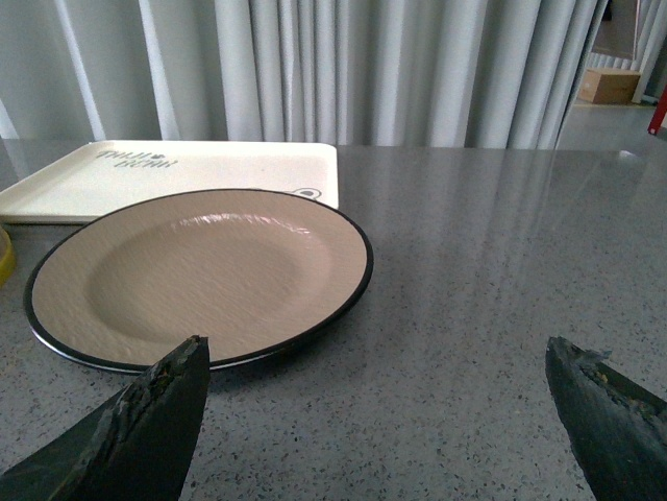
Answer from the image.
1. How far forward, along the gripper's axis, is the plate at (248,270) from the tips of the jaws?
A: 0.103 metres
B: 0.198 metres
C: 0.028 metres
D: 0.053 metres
B
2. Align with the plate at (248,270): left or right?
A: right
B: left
B
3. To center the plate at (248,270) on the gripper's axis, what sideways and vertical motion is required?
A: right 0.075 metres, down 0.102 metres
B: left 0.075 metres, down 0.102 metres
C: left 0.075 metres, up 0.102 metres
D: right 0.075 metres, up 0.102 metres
B
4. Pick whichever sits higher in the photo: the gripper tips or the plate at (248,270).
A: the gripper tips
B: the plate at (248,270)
B
